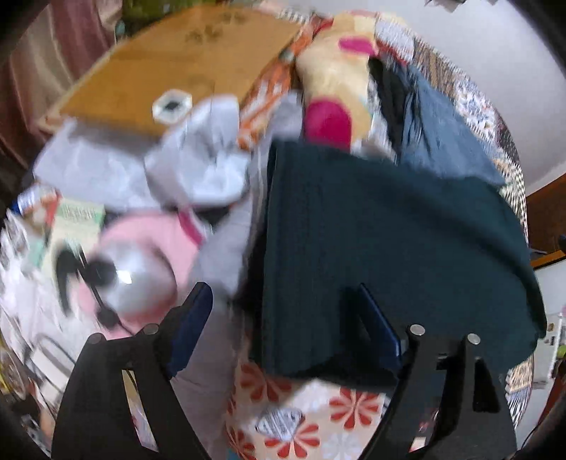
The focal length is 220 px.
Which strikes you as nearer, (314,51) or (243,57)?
(243,57)

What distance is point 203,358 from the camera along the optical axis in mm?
146

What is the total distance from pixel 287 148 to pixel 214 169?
4.33 inches

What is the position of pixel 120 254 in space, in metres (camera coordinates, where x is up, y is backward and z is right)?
(-0.022, -0.144, -0.137)

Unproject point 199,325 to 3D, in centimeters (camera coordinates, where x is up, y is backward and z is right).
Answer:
(-4.4, -8.6, -3.8)

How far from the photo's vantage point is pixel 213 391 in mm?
142

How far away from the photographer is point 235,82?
0.837ft

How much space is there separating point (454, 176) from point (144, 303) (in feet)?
1.430

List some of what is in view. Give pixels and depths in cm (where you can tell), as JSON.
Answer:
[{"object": "dark teal pants", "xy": [389, 230]}, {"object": "pink garment", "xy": [149, 241], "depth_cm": 22.5}]

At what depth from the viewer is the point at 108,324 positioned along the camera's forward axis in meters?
0.118

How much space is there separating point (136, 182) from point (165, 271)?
153 mm

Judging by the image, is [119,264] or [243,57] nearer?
[119,264]

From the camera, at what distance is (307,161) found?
0.494ft

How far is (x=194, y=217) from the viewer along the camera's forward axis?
22.8 centimetres

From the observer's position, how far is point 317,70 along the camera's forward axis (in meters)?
0.264

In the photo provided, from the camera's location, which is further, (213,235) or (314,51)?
(314,51)

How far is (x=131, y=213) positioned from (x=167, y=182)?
0.345 feet

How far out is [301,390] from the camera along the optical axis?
132 millimetres
